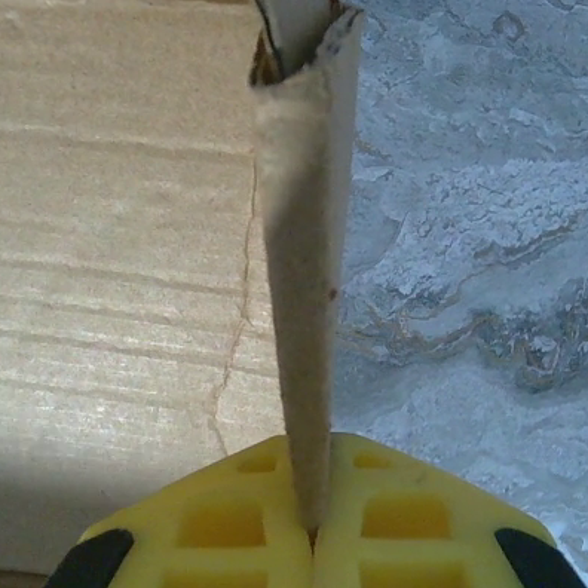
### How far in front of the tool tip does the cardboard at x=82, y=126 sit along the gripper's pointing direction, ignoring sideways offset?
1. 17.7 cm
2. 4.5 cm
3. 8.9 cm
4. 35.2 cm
3. 8.9 cm

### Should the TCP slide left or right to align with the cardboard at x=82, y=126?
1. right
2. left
2. left

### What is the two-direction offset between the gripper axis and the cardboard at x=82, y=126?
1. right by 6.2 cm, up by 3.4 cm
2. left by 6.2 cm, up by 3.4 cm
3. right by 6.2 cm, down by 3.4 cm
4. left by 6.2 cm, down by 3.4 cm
2. left by 6.2 cm, up by 3.4 cm

